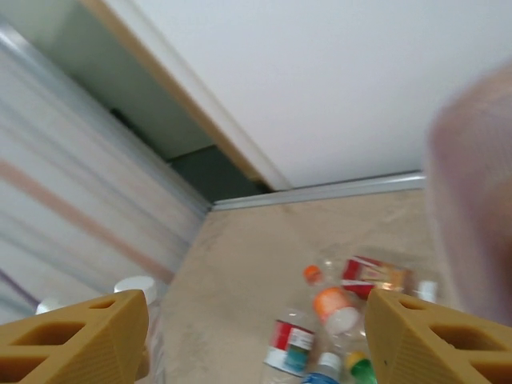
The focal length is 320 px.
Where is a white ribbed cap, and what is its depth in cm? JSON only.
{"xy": [330, 359], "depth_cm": 45.2}
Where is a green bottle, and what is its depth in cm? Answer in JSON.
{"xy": [358, 364], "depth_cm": 42.0}
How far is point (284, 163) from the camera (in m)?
0.85
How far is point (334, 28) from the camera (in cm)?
50.8
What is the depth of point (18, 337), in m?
0.07
